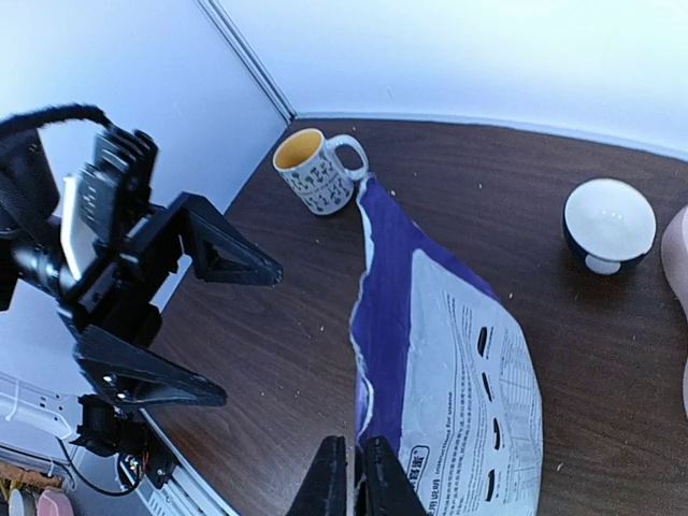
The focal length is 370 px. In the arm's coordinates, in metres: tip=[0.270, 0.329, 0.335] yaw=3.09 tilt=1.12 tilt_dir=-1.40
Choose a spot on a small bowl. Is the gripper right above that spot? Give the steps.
Small bowl: pixel (610, 223)
Going straight down, the gripper lands at: (476, 474)
Error right in the image ≈ 0.222 m
Error up in the image ≈ 0.241 m
Image right, in the arm's axes = (cos(yaw), sin(yaw)) = (cos(3.09), sin(3.09)) = (-0.999, 0.052)
Image up, in the arm's axes = (-sin(yaw), cos(yaw)) = (-0.052, -0.999)
Move = error right · image right + error up · image up = 0.222 · (-0.999, 0.052) + 0.241 · (-0.052, -0.999) = (-0.234, -0.229) m
New position = tip + move = (0.270, 0.329) + (-0.234, -0.229) = (0.036, 0.100) m
Distance to move = √((-0.234)² + (-0.229)²) = 0.327 m
Lined up (within 0.02 m)? 0.327 ≥ 0.02, so no
